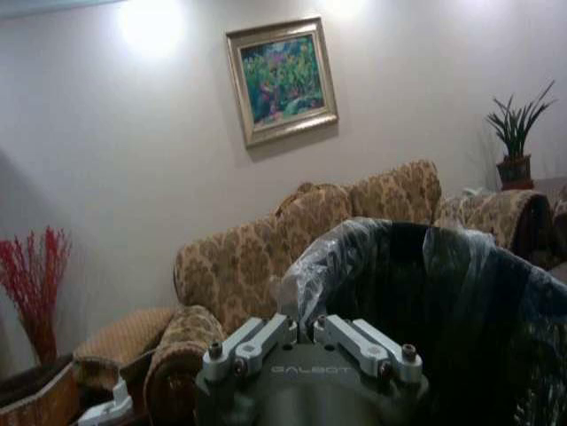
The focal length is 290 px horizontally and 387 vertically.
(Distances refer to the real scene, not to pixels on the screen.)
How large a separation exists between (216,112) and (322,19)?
1.079m

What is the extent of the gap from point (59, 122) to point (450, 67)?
10.656ft

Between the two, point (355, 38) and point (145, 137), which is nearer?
point (145, 137)

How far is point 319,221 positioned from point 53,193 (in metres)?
1.785

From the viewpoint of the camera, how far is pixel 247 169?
222.9cm

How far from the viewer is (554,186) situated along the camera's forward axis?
2346 mm

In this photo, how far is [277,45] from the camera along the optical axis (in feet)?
7.508

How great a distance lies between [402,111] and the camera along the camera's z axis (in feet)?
8.525

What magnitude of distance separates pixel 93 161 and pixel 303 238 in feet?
4.890

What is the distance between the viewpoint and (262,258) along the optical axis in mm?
1926

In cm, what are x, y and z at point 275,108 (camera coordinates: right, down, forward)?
(-8.7, -63.6, 229.8)

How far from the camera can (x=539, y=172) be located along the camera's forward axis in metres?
2.943

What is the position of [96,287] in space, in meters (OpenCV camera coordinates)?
(-1.285, 0.368, 1.930)

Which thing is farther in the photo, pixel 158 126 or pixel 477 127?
pixel 477 127

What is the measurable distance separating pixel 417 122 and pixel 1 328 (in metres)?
3.324

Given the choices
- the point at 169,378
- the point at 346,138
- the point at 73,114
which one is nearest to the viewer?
the point at 169,378

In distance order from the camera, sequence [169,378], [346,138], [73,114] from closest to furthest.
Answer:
1. [169,378]
2. [73,114]
3. [346,138]

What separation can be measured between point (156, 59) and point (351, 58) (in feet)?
5.120

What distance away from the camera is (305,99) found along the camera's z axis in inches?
92.94

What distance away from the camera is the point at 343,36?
2460 mm

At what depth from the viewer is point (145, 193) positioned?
2035 millimetres

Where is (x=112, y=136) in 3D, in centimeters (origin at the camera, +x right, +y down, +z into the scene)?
(-120.8, -41.1, 199.4)
